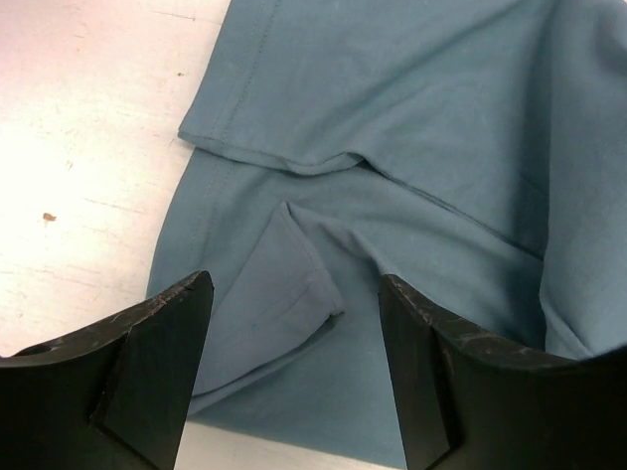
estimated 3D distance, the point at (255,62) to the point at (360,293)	5 inches
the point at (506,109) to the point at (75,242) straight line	9 inches
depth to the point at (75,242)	8 inches
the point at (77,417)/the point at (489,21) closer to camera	the point at (77,417)
